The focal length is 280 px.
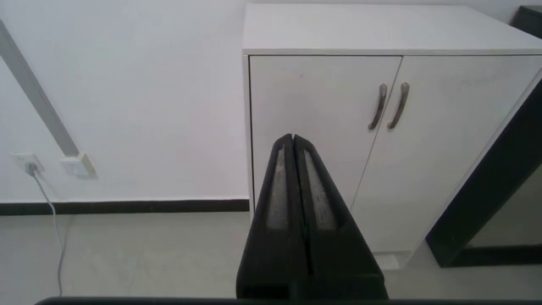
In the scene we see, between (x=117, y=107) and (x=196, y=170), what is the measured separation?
1.134ft

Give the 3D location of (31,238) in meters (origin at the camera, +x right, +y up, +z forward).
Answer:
(-0.944, -0.328, 1.101)

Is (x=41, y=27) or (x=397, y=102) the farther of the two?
(x=41, y=27)

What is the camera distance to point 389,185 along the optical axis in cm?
72.3

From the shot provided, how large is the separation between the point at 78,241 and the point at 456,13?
56.94 inches

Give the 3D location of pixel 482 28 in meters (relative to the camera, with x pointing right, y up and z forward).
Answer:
(0.440, 0.264, 0.575)

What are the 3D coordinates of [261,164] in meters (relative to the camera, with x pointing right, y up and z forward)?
(-0.019, -0.020, 0.622)

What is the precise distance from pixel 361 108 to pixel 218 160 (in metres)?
0.61

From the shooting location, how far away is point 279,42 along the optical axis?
1.554 feet

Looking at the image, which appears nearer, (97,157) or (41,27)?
(41,27)

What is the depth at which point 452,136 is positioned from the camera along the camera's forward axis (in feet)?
2.04

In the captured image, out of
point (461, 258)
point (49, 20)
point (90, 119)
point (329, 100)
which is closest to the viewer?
point (329, 100)

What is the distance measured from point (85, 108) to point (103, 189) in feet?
1.25

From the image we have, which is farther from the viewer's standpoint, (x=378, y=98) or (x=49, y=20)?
(x=49, y=20)

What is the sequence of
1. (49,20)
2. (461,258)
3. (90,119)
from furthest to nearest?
(461,258), (90,119), (49,20)

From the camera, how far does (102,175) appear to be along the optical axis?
1.05 m

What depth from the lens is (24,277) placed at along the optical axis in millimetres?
1009

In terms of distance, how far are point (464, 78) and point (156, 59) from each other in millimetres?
736

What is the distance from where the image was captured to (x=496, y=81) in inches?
21.01

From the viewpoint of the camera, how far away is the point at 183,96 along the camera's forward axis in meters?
0.85

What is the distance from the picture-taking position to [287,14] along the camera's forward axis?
1.993 ft

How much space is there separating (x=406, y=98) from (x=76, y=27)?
0.80 meters

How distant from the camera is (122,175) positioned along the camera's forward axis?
1.06 metres
